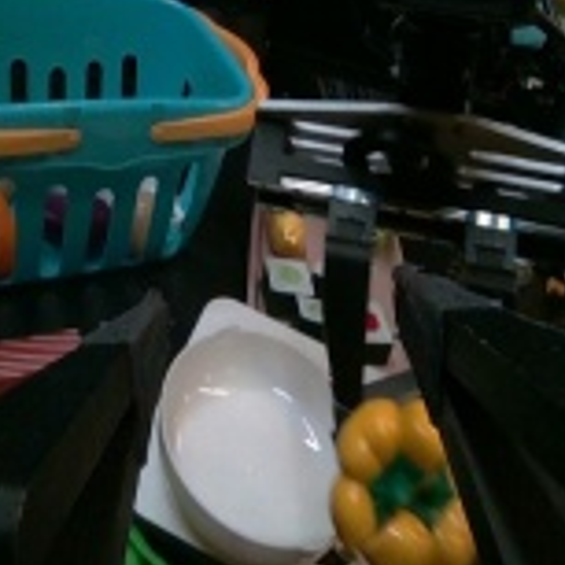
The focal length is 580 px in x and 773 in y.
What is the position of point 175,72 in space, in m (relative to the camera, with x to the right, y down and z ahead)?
(-0.088, -0.130, 0.466)

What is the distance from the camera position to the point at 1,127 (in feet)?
0.97

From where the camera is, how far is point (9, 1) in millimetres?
403

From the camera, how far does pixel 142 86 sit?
0.47m

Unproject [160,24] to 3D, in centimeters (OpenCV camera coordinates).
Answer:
(-9.9, -15.8, 45.7)

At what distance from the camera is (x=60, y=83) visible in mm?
445

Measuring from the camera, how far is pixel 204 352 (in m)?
0.34

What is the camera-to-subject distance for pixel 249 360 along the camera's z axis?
0.35 metres

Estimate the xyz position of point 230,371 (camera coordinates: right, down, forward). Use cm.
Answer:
(-3.0, 3.9, 34.4)

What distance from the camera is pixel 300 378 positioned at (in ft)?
1.14

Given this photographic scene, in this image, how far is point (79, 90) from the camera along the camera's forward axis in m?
0.45

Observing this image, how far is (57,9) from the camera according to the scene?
1.386 ft
